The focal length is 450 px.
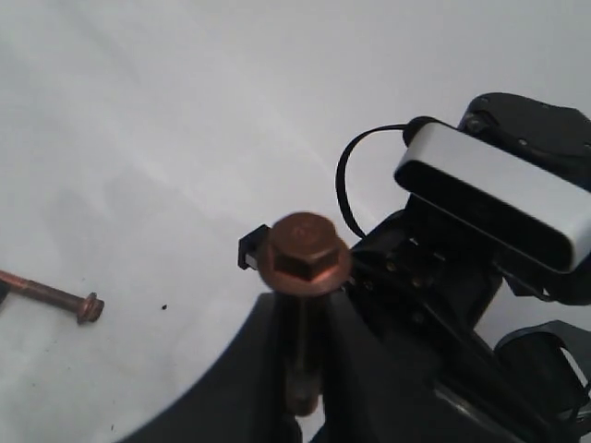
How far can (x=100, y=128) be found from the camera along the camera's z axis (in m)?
0.413

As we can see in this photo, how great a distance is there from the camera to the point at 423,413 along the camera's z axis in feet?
0.217

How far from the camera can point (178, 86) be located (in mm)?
573

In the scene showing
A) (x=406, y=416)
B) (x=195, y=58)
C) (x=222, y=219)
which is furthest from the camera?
(x=195, y=58)

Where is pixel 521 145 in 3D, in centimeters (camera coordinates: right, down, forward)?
(9.8, -2.5, 20.0)

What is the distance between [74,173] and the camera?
358mm

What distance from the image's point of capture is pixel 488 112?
0.216 m

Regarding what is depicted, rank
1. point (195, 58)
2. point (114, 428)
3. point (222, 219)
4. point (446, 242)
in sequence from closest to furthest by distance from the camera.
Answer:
point (446, 242), point (114, 428), point (222, 219), point (195, 58)

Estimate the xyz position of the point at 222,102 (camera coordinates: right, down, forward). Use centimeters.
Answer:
(-10.3, -13.8, 63.5)

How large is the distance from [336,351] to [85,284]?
264mm

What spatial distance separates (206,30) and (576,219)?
2.203 ft

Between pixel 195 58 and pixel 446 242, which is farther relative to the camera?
pixel 195 58

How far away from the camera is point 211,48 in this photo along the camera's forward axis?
720 millimetres

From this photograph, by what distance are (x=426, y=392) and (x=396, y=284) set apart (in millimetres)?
122

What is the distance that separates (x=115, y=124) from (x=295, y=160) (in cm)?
31.4

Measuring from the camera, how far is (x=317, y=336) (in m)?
0.104

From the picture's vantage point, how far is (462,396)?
18.7 cm

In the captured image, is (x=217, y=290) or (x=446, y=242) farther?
(x=217, y=290)

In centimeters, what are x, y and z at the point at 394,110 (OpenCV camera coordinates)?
(15.0, -13.9, 69.3)

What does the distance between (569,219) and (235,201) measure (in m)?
0.377

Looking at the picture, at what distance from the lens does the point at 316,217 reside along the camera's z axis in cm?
10.0

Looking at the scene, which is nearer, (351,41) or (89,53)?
(89,53)

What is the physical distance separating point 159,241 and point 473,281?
0.849 feet
